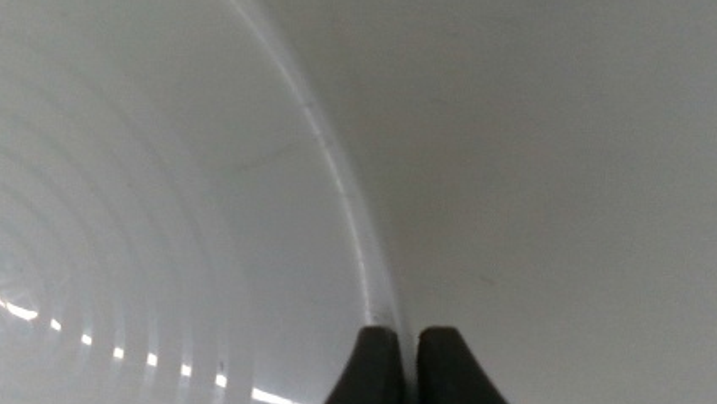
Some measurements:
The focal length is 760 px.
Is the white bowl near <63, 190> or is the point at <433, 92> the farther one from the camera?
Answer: The point at <433, 92>
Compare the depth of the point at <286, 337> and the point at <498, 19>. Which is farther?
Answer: The point at <498, 19>
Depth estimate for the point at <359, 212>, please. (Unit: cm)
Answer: 20 centimetres
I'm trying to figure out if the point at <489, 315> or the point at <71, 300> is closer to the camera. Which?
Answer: The point at <71, 300>
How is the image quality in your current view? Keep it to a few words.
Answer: Dim, soft and slightly grainy.
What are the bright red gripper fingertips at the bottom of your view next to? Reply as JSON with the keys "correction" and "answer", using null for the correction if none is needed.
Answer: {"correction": "The fingertips are dark, almost black, not bright red.", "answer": "the curved pale edge of a round object"}
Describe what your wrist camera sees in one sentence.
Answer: Two dark gripper fingertips at the bottom edge are up against the curved rim or wall of a pale, round object with concentric rings inside it, with a plain greyish surface to the right.
